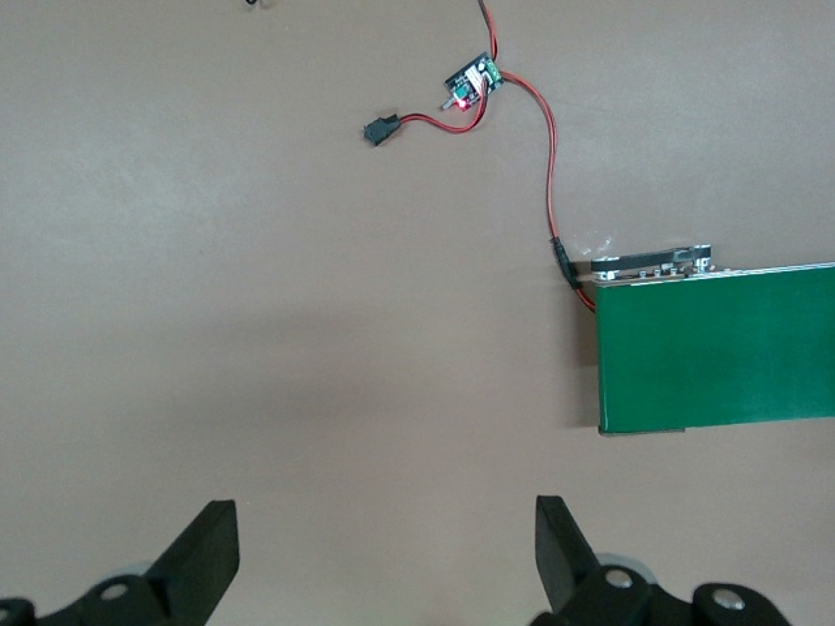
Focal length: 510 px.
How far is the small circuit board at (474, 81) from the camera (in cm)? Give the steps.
True span: about 6.2 cm
Endpoints: (443, 104), (495, 66)
Span in pixels = sqrt((495 - 443)^2 + (104 - 66)^2) = 64 px
Depth = focal length * true span / span in pixels = 510 * 6.2 / 64 = 49.4 cm
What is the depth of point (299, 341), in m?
0.579
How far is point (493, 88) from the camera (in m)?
0.510
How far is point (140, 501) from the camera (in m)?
0.634
